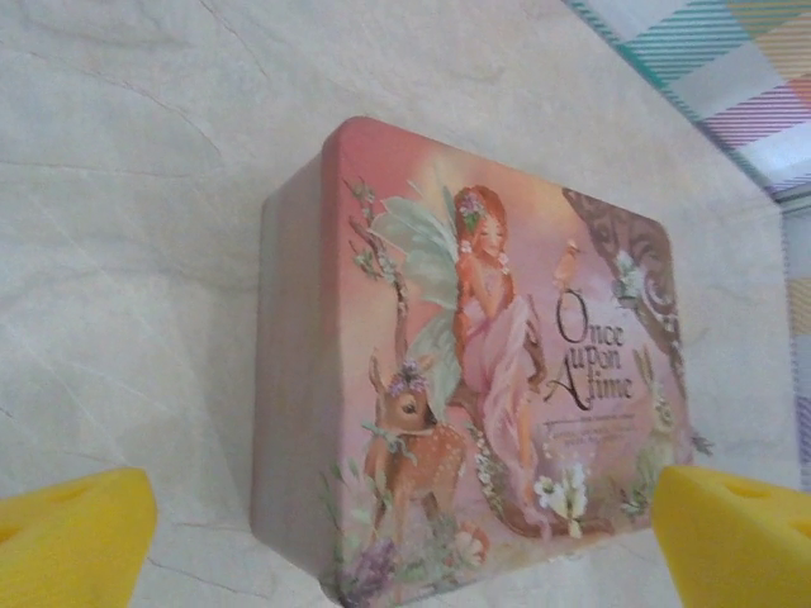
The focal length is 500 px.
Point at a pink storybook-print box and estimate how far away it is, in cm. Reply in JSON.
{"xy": [472, 412], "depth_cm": 19.9}
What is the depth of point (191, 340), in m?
0.223
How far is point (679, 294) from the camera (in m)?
0.498
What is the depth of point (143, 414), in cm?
20.8
